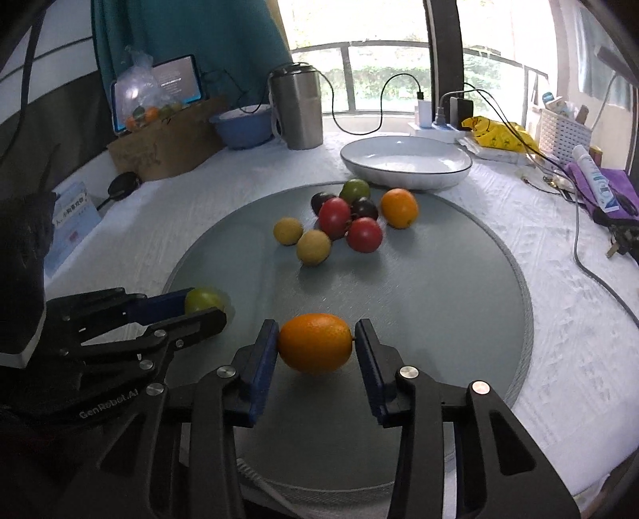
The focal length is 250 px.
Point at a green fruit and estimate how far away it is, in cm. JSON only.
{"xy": [356, 188], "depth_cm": 22.5}
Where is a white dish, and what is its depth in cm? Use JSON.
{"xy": [409, 163], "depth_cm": 31.6}
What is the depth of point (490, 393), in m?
0.06
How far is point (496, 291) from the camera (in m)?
0.14
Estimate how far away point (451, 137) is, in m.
0.38
